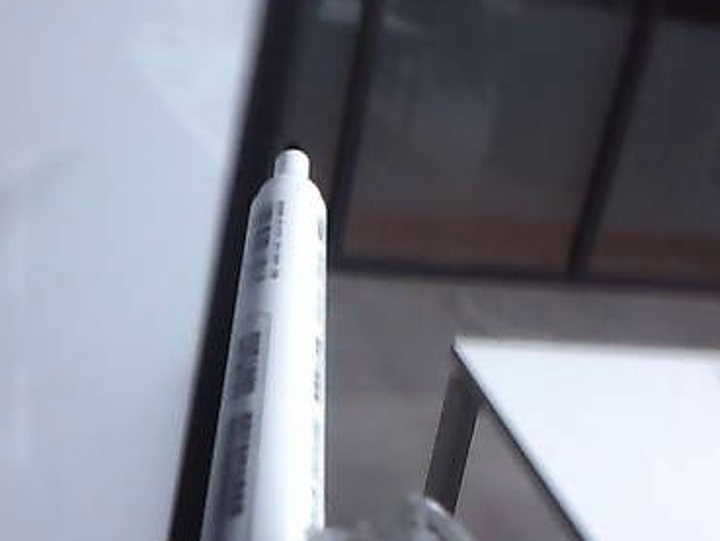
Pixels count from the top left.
- 1 m — is the spot at x=387, y=276 closer than that to the camera? Reply YES or NO.
= NO
- 2 m — is the spot at x=477, y=290 closer than that to the camera? Reply YES or NO.
= NO
- 2 m — is the spot at x=443, y=379 closer than that to the camera? Reply YES or NO.
= NO
- 1.6 m — is the spot at x=572, y=20 closer than that to the camera? Reply YES or NO.
= NO
- 1 m — is the spot at x=354, y=266 closer than that to the camera? Reply YES or NO.
= NO
- 1 m — is the spot at x=406, y=4 closer than that to the camera? Reply YES or NO.
= NO
- Give me the range from the camera to the spot at x=352, y=510. Use meters. A rough figure will do. Number only.
= 2.2
